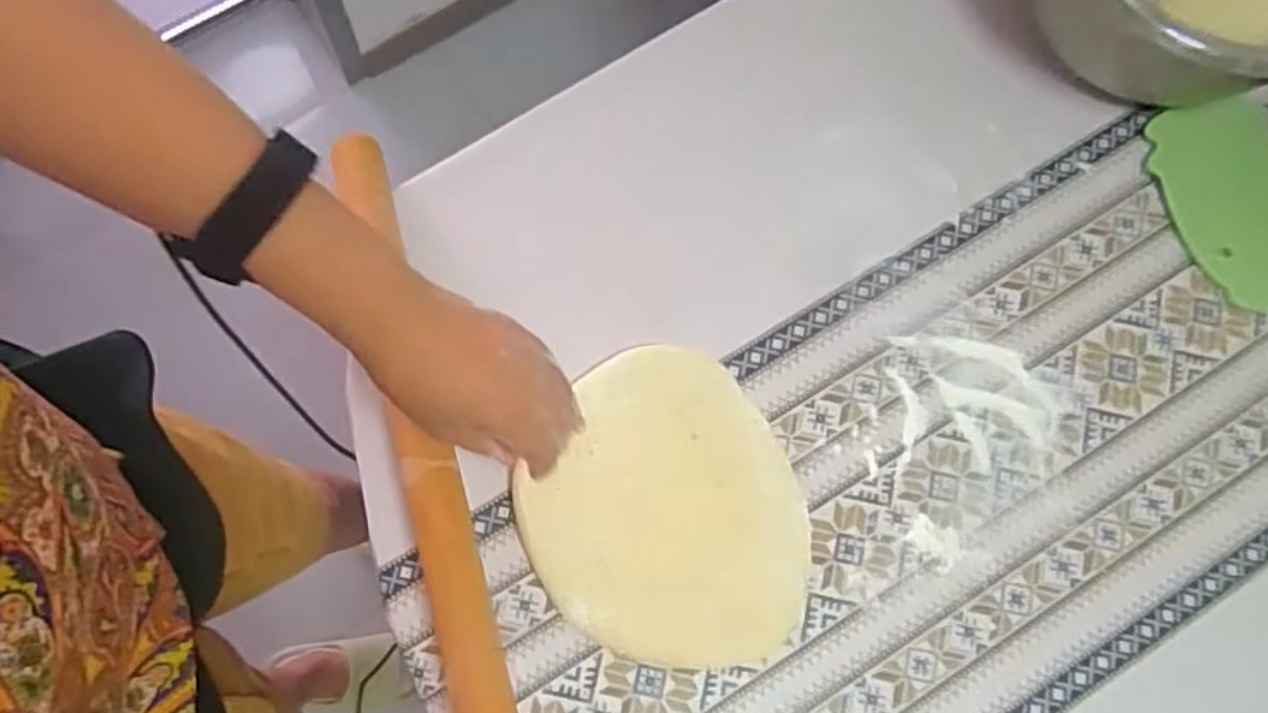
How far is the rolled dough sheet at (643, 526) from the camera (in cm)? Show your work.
Endpoints: (661, 344), (661, 668)
Actual size ~ 20.5 cm
Size in pixels = 668 - 344 = 324 px
Focal length ~ 810 px
Distance from the camera = focal length * actual size / size in pixels = 810 * 20.5 / 324 = 51.2 cm
